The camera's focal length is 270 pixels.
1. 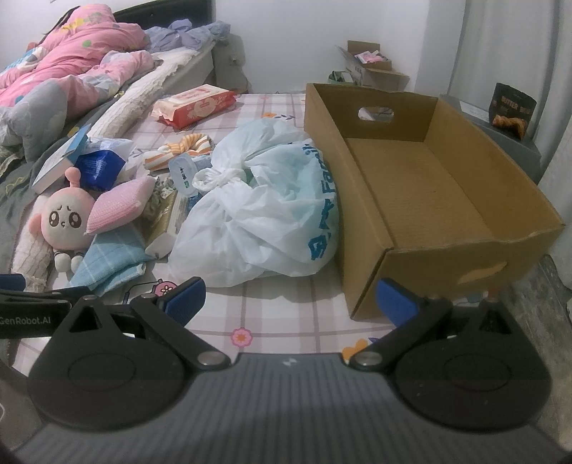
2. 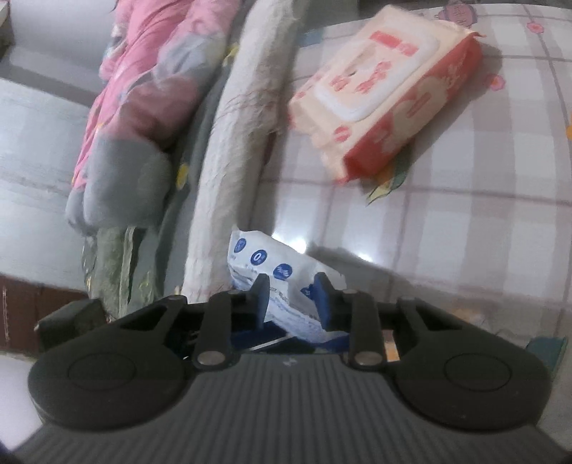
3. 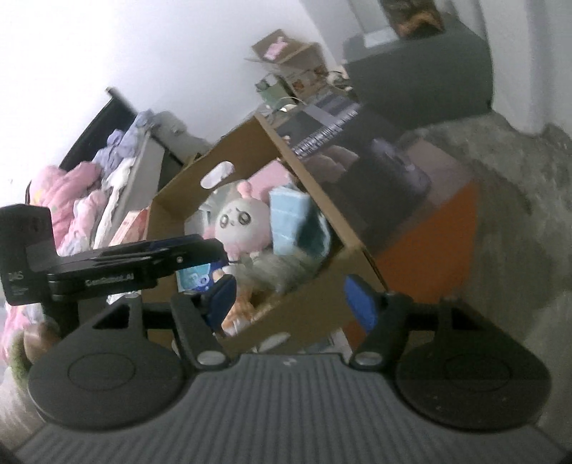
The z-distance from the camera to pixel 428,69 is 80.6cm.
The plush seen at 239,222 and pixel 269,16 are 197.8cm apart.
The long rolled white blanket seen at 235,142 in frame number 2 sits 29.7cm from the camera.
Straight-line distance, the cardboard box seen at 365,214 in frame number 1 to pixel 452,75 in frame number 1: 178.5cm.
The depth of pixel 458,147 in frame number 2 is 18.3cm.
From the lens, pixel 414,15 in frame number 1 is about 116.0cm away.
